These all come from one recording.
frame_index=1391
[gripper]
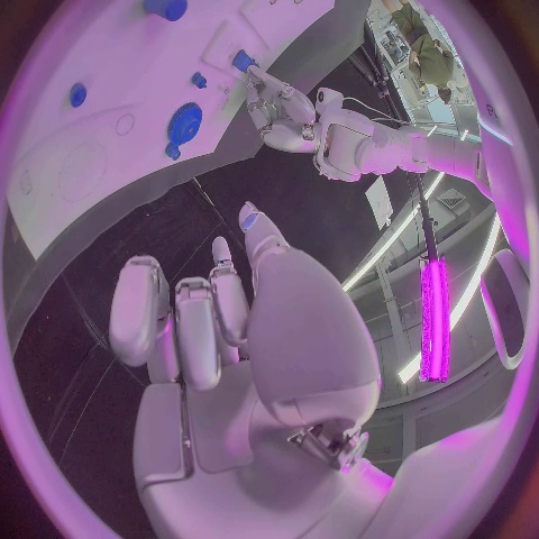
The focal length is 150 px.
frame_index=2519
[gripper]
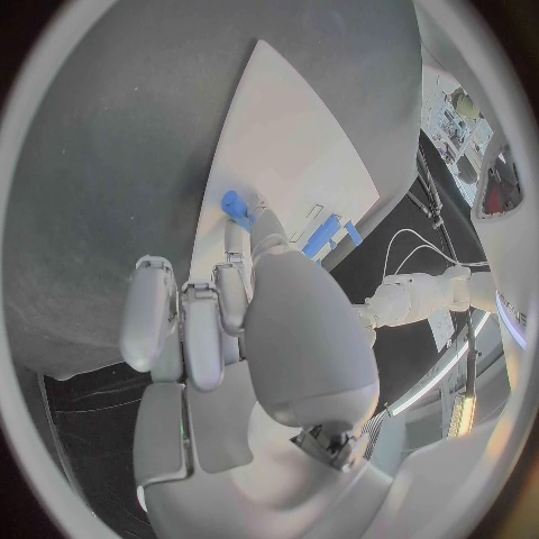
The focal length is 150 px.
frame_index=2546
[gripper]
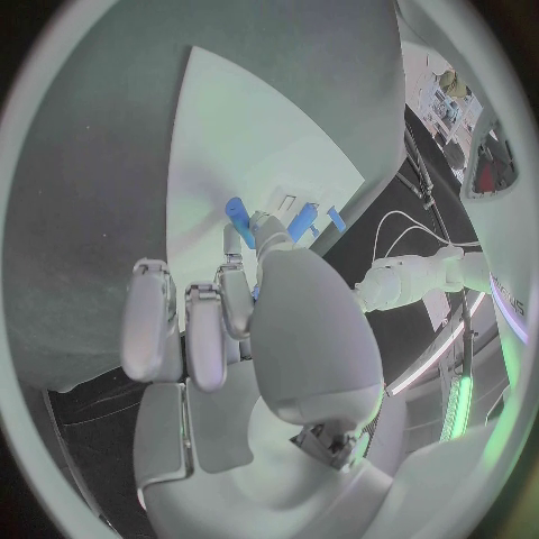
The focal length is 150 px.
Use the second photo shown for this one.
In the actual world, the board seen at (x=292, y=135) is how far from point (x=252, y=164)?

Straight line: 3.4 cm.

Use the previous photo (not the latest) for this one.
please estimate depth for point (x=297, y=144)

Close to 10.0 cm.

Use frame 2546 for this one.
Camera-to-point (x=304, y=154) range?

I'd say 13.6 cm.

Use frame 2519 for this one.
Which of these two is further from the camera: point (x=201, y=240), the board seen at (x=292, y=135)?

Point (x=201, y=240) is the more distant one.

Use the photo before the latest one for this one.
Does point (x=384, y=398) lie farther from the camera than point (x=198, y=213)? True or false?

True.

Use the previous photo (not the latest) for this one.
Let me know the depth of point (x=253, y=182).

I'd say 10.9 cm.

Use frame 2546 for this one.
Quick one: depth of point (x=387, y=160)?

30.0 cm.

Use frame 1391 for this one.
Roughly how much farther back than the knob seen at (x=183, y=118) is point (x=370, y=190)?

That's about 76.2 cm.

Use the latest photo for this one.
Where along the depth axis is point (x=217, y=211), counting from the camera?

Maybe 13.1 cm.

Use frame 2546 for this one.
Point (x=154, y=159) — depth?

6.8 cm.

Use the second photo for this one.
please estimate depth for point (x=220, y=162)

Looks like 8.5 cm.

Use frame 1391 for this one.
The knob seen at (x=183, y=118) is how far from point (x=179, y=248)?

It's about 68.3 cm.

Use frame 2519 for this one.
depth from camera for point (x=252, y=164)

9.7 cm, roughly.

